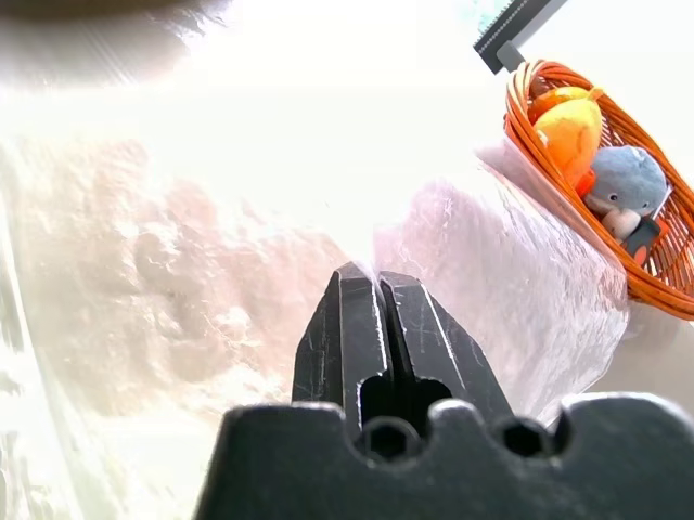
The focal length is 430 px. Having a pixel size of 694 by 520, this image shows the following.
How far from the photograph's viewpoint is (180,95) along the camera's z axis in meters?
0.20

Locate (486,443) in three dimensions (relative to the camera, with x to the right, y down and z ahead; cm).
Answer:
(1.7, 2.3, 5.3)

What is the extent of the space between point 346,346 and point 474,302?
0.386ft

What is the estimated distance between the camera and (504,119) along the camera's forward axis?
327mm

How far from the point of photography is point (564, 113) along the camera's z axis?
29.7cm

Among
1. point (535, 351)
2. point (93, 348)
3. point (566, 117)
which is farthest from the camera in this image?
point (566, 117)

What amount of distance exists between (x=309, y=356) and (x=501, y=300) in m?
0.13

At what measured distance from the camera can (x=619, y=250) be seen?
25.6cm

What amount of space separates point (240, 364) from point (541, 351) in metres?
0.12

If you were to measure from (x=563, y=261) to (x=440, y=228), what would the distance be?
0.254 ft

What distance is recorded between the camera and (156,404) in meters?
0.12

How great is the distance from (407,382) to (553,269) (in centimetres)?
16.1

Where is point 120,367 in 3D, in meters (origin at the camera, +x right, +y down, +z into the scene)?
(-0.068, 0.033, 0.127)

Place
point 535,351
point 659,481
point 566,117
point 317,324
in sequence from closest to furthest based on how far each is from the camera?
point 659,481, point 317,324, point 535,351, point 566,117

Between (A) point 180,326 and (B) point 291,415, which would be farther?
(A) point 180,326

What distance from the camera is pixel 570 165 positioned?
289 millimetres

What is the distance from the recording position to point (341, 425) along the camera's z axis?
0.177 ft

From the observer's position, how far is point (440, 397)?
63 mm

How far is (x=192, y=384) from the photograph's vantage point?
0.426ft

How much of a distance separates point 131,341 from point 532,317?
0.514 ft

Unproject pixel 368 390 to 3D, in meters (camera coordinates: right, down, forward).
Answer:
(0.003, 0.020, 0.063)

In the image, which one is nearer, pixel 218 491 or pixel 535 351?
pixel 218 491
